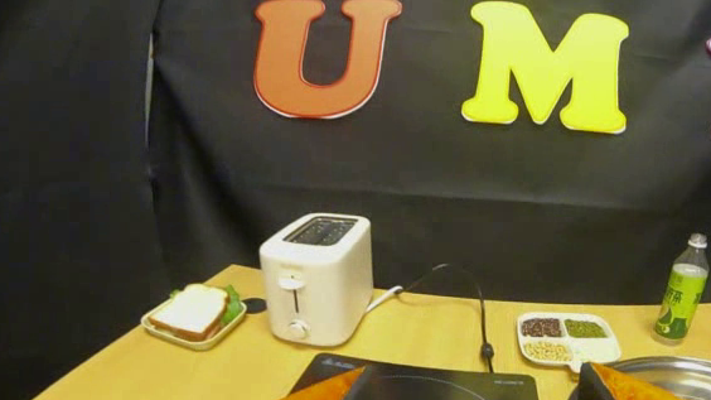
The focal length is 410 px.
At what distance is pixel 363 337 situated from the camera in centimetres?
55.5

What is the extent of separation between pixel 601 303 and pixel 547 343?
0.335 metres

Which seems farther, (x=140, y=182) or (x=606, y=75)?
(x=140, y=182)

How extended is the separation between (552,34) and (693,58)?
321 mm

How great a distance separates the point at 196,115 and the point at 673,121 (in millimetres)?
1019

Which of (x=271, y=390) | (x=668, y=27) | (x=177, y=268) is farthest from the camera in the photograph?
(x=177, y=268)

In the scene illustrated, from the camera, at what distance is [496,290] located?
0.764m

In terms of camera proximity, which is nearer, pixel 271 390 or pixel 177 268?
pixel 271 390

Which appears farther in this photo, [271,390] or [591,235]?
[591,235]

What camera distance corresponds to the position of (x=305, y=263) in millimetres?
501

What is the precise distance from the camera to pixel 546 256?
0.728m

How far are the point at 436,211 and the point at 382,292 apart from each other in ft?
0.685

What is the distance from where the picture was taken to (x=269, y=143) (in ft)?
2.708

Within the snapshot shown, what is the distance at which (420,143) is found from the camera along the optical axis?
76.8 centimetres

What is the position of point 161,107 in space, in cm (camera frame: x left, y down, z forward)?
(46.5, -22.8, 83.9)

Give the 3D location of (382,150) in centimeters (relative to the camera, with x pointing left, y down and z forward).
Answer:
(-5.1, -10.9, 78.6)

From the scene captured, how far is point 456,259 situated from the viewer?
0.777m

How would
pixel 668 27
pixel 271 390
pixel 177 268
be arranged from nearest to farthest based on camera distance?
pixel 271 390
pixel 668 27
pixel 177 268

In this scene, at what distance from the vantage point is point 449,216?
0.772 m

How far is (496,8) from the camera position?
2.247ft

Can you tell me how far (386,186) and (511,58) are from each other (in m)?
0.379

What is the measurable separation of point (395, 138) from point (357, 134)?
0.076m

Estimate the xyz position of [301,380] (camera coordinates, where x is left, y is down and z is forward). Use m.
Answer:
(0.072, 0.216, 0.399)
